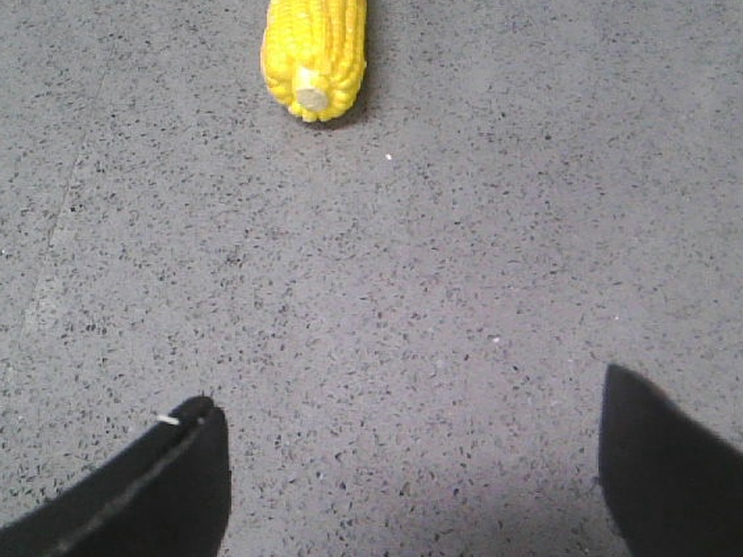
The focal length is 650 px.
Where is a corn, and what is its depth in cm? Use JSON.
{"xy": [314, 38], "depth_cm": 30.7}
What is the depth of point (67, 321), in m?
0.276
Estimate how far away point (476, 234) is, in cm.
30.3
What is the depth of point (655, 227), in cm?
30.6
